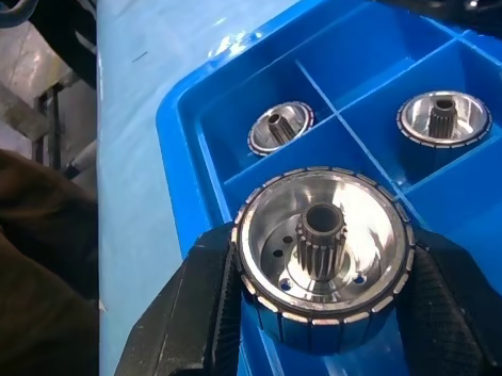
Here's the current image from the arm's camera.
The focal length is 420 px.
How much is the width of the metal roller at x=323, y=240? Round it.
Around 0.03 metres, I'd say.

